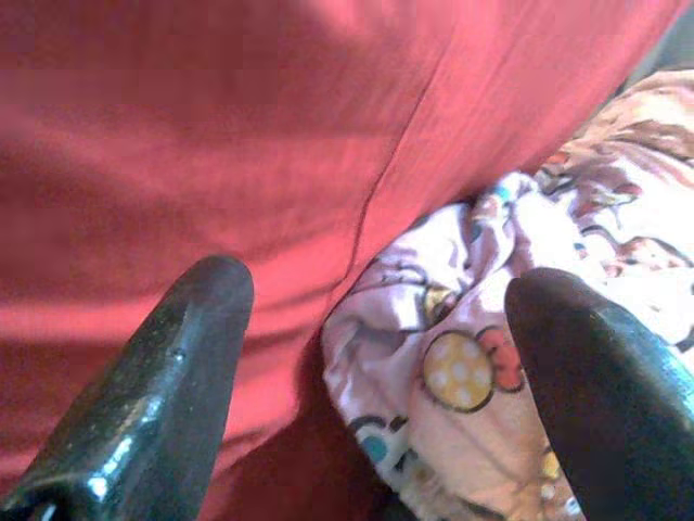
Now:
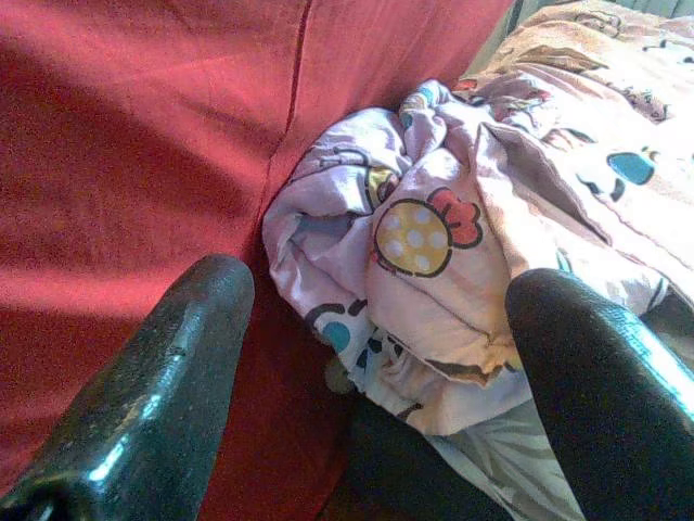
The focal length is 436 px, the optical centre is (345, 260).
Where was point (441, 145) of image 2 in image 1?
[505, 264]
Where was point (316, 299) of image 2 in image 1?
[361, 408]
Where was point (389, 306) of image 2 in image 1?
[426, 433]
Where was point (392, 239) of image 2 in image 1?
[437, 368]
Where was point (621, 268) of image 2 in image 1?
hidden
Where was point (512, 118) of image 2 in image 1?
[594, 217]
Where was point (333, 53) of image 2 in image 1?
[398, 208]
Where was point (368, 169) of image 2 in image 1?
[426, 289]
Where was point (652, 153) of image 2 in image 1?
out of view
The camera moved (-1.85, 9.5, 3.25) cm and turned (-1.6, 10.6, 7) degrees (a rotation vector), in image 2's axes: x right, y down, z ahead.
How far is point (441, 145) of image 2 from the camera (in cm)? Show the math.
In image 1: (505, 264)
Lens distortion: small
Without the rotation = (505, 264) rotated by (1.6, -10.6, -7) degrees = (417, 238)
Parallax in y = 238 − 145 = 93 px
Pixels from centre = 238 − 260 = -22 px
Depth = (focal length × move down − pixels from centre × move ahead) ÷ parallax = (436 × 9.5 − (-22) × 3.25) ÷ 93 = (4142 − (-71.5)) ÷ 93 = 4213.5 ÷ 93 = 45.3 cm
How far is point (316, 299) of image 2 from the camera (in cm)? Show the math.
In image 1: (361, 408)
Lens distortion: small
Without the rotation = (361, 408) rotated by (1.6, -10.6, -7) degrees = (298, 397)
Parallax in y = 397 − 299 = 98 px
Pixels from centre = 397 − 260 = 137 px
Depth = (focal length × move down − pixels from centre × move ahead) ÷ parallax = (436 × 9.5 − 137 × 3.25) ÷ 98 = (4142 − 445.25) ÷ 98 = 3696.75 ÷ 98 = 37.7 cm
